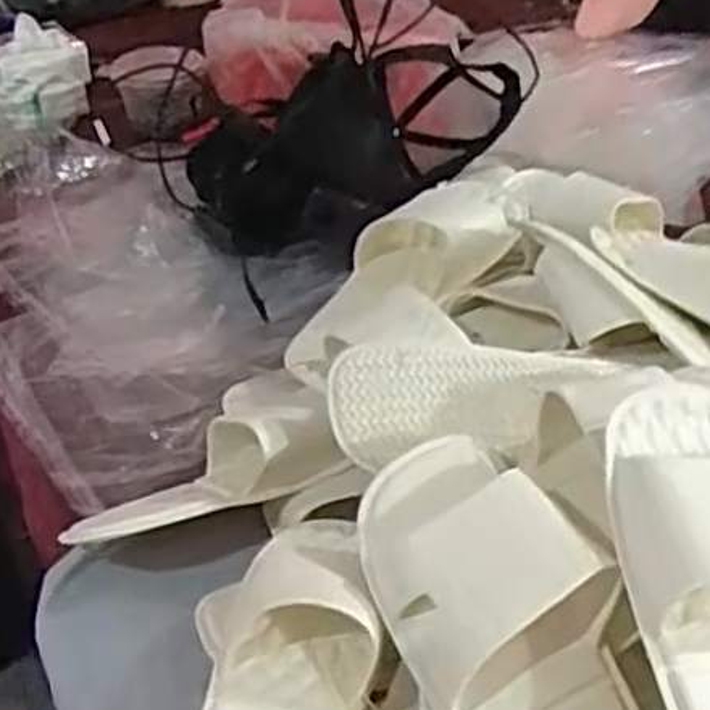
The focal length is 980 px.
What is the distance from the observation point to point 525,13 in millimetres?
1461

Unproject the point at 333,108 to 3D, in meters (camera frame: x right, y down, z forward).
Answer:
(-0.024, -0.266, 1.072)

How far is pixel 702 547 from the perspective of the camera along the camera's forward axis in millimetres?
502

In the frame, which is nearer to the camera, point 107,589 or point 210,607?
point 210,607

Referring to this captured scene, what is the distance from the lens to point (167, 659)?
65.2 centimetres

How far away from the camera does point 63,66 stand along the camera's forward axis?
129.4 cm

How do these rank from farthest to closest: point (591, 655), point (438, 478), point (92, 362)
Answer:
point (92, 362) → point (438, 478) → point (591, 655)

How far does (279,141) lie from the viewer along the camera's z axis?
42.33 inches

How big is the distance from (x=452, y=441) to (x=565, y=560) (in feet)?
0.381

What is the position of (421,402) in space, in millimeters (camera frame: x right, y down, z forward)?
(45, 32, 655)

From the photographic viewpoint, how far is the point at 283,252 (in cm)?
98.6

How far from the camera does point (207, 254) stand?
3.195 feet

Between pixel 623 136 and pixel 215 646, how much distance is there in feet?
2.503

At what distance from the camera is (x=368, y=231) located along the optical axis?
2.751ft

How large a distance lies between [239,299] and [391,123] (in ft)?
0.967

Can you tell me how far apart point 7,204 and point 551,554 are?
2.599 feet

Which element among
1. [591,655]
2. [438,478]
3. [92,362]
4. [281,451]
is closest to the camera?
[591,655]

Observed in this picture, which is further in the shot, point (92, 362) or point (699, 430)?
point (92, 362)

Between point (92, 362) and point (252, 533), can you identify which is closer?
point (252, 533)

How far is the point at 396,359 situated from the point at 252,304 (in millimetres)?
288

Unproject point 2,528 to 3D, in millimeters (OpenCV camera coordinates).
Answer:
(-443, 218, 1224)

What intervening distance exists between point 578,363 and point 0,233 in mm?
625

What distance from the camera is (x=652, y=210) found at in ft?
2.904
